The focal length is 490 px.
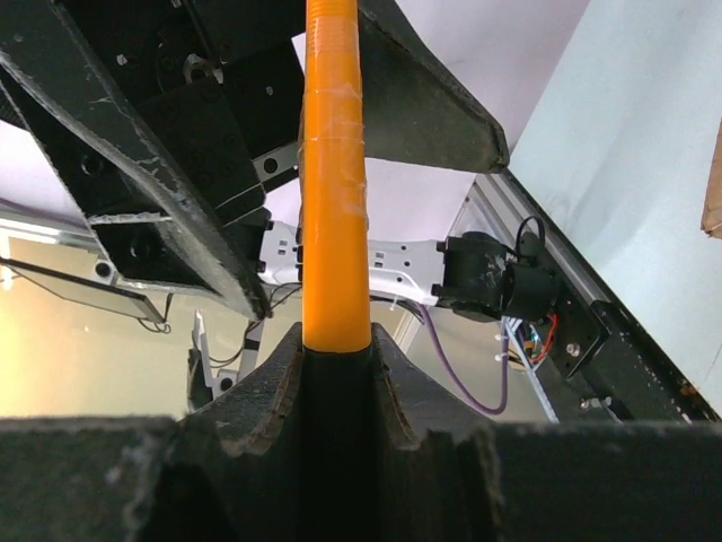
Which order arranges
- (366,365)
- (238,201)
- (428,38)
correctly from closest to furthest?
(366,365)
(238,201)
(428,38)

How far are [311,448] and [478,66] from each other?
0.726 m

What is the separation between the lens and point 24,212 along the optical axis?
0.772m

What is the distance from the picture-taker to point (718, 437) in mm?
35

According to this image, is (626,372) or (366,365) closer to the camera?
(366,365)

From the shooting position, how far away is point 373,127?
0.583ft

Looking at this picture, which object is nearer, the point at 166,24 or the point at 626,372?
the point at 166,24

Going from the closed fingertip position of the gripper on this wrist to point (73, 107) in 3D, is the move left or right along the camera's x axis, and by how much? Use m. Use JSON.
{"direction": "left", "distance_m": 0.065}

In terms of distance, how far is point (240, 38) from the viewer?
0.168 meters

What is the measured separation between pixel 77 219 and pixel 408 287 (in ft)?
1.988

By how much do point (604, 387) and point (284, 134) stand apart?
0.422 meters

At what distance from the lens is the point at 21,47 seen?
11.7 centimetres

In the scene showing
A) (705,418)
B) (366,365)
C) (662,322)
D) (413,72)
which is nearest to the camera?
(366,365)

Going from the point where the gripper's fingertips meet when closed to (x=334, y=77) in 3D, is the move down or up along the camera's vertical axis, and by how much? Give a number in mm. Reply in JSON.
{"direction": "up", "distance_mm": 66}

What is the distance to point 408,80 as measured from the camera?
0.150m

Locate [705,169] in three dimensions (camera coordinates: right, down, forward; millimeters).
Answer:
(292, -86, 421)

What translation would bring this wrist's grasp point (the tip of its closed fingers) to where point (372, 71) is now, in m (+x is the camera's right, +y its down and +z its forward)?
(0.011, -0.084, 0.012)

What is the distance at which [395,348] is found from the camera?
11.7cm

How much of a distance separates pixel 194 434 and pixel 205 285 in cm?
9.9

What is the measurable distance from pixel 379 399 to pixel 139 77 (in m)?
0.136

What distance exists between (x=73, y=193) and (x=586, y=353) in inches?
19.02

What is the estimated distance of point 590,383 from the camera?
1.613ft

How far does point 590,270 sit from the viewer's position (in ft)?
1.749

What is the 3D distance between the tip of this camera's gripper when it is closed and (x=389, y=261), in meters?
0.368

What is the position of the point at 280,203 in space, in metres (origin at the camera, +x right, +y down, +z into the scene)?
(-0.137, -0.113, 0.815)

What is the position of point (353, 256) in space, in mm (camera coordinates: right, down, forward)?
(-2, -3, 108)

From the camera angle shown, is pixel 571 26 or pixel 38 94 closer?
pixel 38 94
